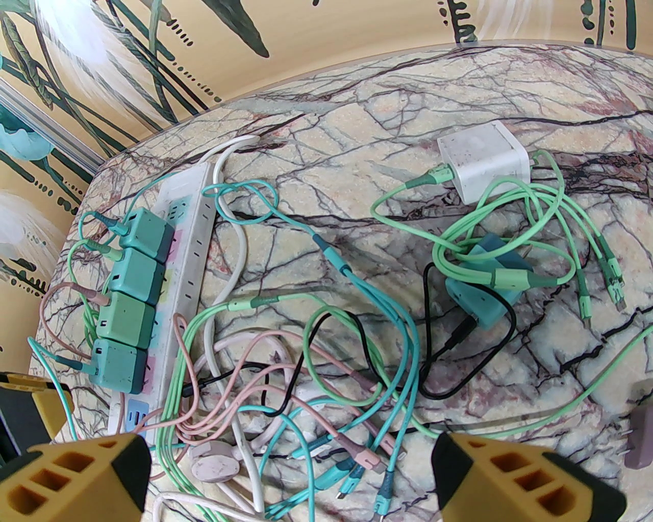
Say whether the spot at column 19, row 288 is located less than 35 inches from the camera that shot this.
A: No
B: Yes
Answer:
B
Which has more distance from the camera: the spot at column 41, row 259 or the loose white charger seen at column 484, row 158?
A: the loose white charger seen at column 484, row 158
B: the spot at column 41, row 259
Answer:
B
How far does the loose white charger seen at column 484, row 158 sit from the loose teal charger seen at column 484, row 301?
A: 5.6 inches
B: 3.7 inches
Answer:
B
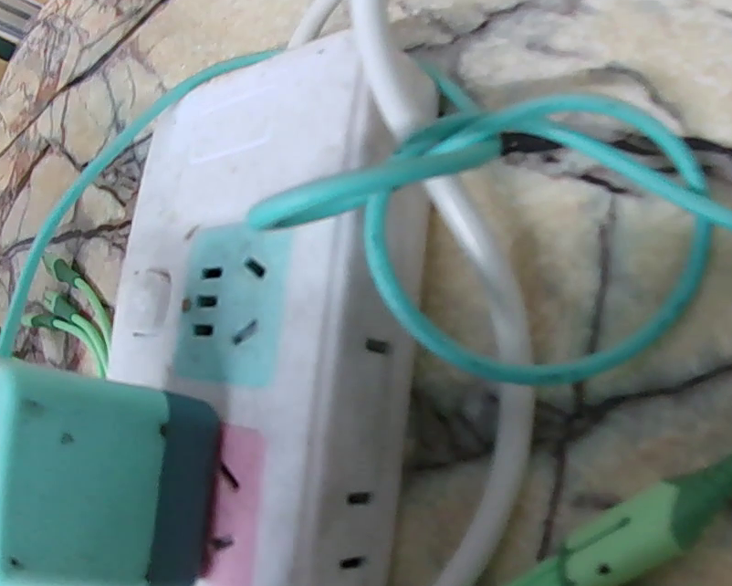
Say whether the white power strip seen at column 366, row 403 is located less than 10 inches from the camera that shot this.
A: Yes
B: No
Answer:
A
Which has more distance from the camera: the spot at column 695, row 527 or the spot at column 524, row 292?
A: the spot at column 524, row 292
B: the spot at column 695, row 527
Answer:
A
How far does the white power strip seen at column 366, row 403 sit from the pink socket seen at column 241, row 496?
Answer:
1.2 inches
